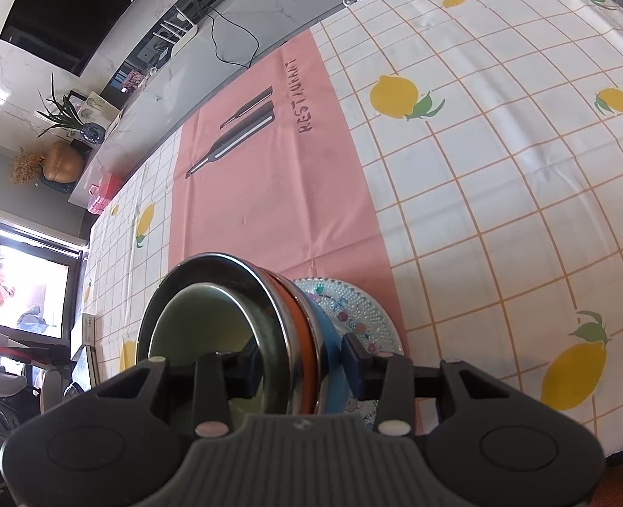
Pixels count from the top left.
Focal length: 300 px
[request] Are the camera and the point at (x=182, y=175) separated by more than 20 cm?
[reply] Yep
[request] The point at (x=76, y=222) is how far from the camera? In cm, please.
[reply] 209.0 cm
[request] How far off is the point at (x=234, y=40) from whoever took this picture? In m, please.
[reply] 1.192 m
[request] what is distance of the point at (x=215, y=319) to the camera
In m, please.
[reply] 0.161 m
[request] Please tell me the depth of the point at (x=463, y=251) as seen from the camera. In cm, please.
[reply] 19.4 cm
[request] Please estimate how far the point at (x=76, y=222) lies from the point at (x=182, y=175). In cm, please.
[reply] 244.2 cm
